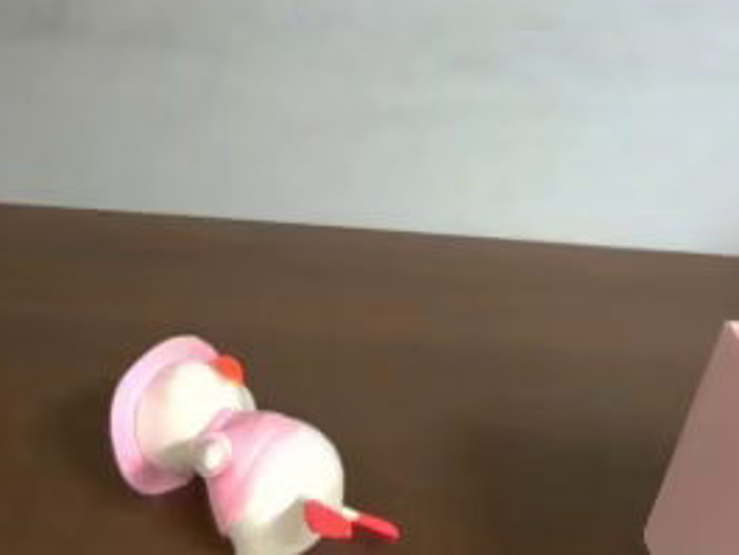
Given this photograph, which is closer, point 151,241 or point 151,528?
point 151,528

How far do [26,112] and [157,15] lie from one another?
107 mm

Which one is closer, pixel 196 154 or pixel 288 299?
pixel 288 299

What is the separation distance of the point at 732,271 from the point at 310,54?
0.318 m

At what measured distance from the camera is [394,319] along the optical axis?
520 mm

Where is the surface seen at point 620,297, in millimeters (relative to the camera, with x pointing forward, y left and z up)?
(582, -154, -14)

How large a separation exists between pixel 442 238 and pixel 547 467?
0.247m

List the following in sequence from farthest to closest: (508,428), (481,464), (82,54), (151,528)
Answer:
(82,54)
(508,428)
(481,464)
(151,528)

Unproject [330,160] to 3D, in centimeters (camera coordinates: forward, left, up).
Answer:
(60.8, 2.8, 7.6)

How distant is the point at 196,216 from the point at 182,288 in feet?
0.346

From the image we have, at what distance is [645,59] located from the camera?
1.967 feet

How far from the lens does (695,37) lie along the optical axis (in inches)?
23.50

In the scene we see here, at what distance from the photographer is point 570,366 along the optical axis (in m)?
0.495

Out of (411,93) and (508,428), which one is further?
(411,93)

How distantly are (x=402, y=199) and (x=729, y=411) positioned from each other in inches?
12.92

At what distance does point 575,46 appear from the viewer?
59.2cm

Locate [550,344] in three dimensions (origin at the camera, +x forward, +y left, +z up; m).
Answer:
(0.515, -0.099, -0.038)

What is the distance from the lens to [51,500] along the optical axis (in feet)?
1.144

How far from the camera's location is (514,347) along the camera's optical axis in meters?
0.507

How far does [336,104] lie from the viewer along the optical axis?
59.3 cm

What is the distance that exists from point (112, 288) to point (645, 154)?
14.08 inches

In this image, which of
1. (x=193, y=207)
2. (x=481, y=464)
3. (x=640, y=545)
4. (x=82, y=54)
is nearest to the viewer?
(x=640, y=545)

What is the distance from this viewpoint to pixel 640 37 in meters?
0.594
